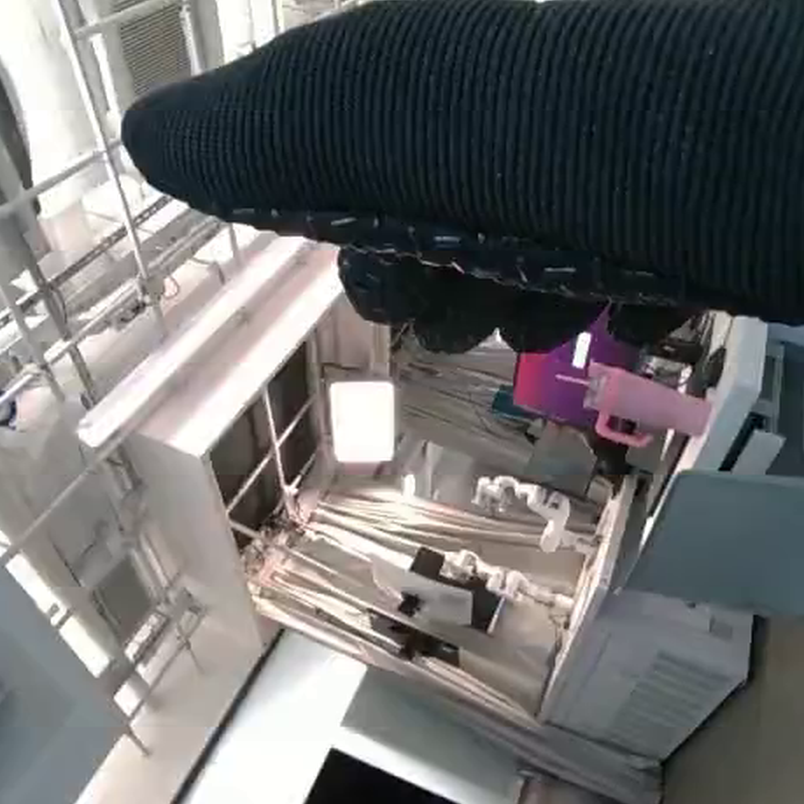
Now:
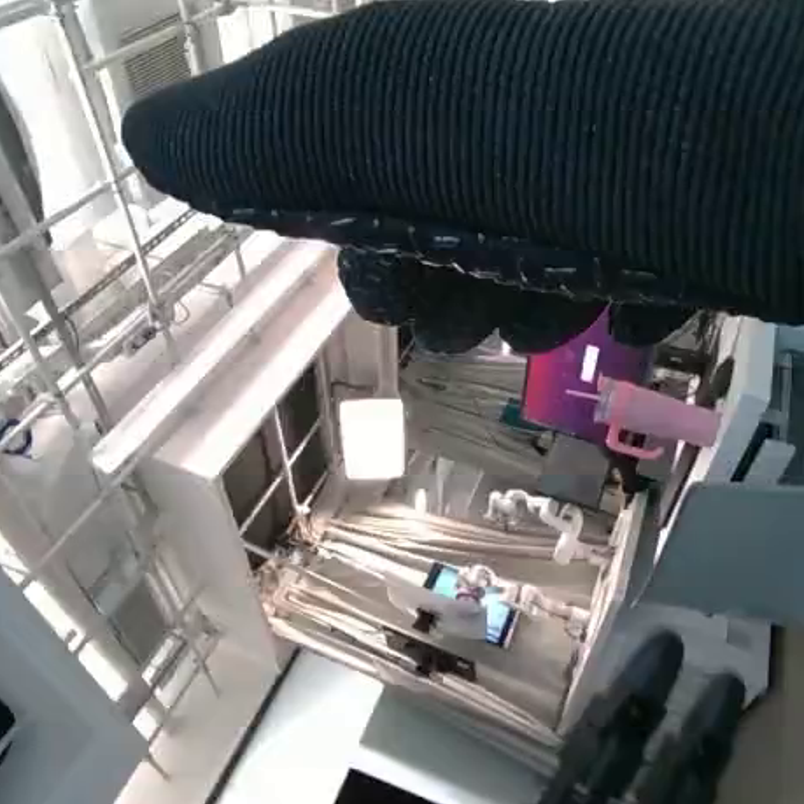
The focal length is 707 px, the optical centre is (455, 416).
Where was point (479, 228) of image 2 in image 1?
on the gripper
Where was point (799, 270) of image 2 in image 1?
on the gripper
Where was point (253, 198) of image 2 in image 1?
on the gripper
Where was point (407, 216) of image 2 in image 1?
on the gripper
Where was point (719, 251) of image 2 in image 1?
on the gripper
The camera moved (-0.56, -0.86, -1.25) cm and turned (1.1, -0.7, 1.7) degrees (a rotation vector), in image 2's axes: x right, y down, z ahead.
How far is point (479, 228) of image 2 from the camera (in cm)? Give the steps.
Match in image 1: it moves with the camera, so can't triangulate
Depth by eye ≈ 7.3 cm
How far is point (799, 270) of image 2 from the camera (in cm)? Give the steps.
Match in image 1: it moves with the camera, so can't triangulate
Depth by eye ≈ 6.4 cm
